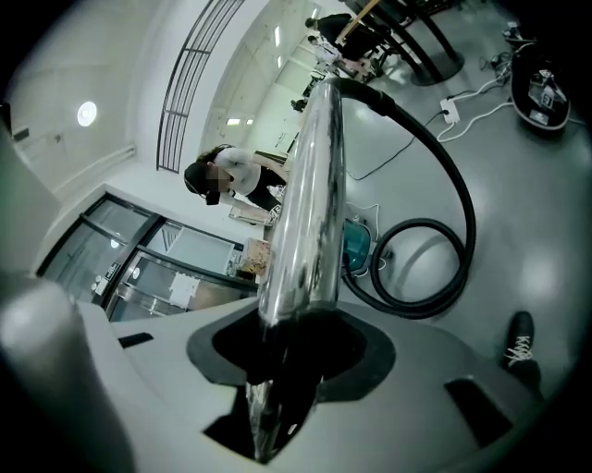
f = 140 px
Question: How much distance lies between the spot at pixel (196,147) and the spot at pixel (228,210), point to point?
A) 1.79 m B) 2.62 m C) 1.22 m D) 3.83 m
Answer: A

Question: Report the depth value at the spot at pixel (228,210).
A) 5.86 m B) 9.98 m C) 3.44 m D) 2.02 m
Answer: C

Question: What distance separates the spot at pixel (196,147) from the camera?
A) 4.69 m B) 2.69 m
Answer: B

Question: What's the distance from my viewpoint to the spot at pixel (212,118)?
A) 4.16 m B) 11.19 m C) 6.83 m D) 2.54 m
Answer: D

Question: Checking: how far is the spot at pixel (351,119) from my camera right now?
A) 0.77 m B) 1.56 m
Answer: B

Question: Could you estimate how far the spot at pixel (398,238) is from the camera?
A) 0.18 m B) 0.09 m C) 0.34 m D) 0.67 m
Answer: D

Question: Now determine: the spot at pixel (405,290) or the spot at pixel (248,250), which is farther from the camera?
A) the spot at pixel (405,290) B) the spot at pixel (248,250)
Answer: B

